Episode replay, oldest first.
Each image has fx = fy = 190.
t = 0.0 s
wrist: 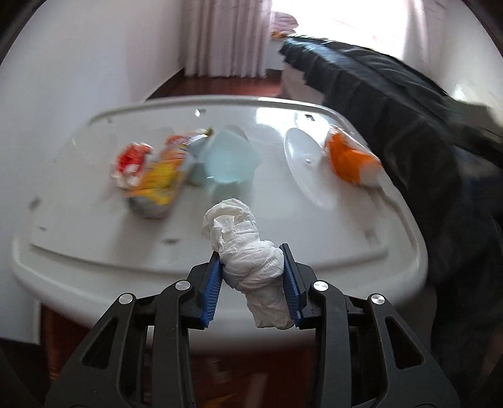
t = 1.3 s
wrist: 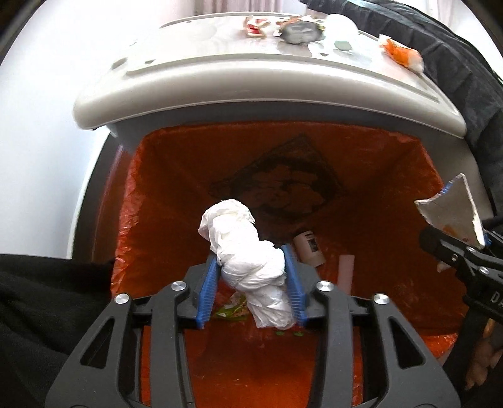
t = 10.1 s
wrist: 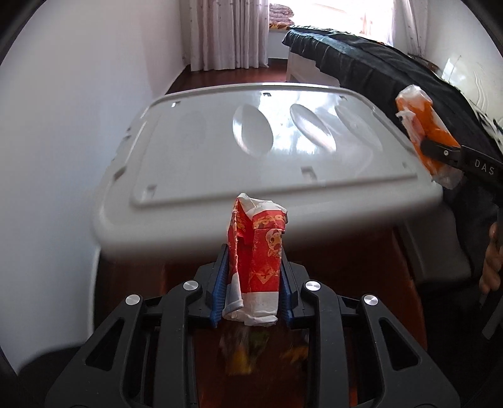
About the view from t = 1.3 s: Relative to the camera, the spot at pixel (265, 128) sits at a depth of 18.5 centimeters.
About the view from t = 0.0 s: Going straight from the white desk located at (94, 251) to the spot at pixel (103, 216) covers 4.7 centimeters.
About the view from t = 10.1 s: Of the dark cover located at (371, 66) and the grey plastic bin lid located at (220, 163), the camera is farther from the dark cover.
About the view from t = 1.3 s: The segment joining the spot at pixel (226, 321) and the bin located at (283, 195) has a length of 27.0 centimeters.
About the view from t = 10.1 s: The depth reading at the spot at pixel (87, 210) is 42.3 centimeters.
